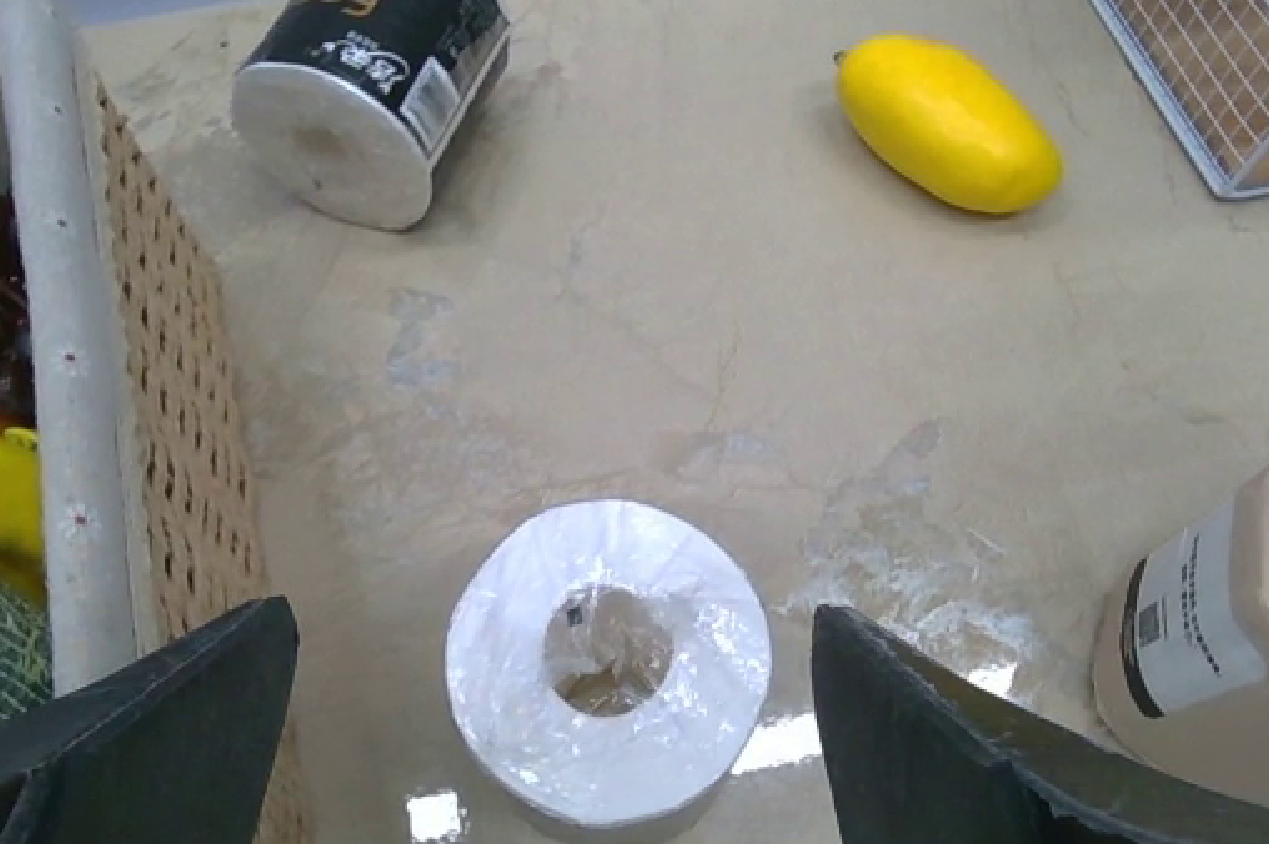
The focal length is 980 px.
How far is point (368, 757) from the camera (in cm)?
38.2
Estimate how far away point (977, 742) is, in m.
0.090
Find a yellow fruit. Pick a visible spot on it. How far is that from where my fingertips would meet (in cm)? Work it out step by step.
Where the fingertips would meet: at (549, 628), depth ~ 14.8 cm
Yellow fruit: at (918, 98), depth ~ 46.0 cm
Forward = object depth - fingertip depth = 46.0 - 14.8 = 31.2 cm
Right of the fingertips ~ 15.8 cm
Down from the fingertips ~ -20.0 cm
Distance = sqrt(forward**2 + right**2 + down**2) = sqrt(31.2**2 + 15.8**2 + (-20.0)**2) = 40.3 cm
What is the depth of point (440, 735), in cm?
38.5
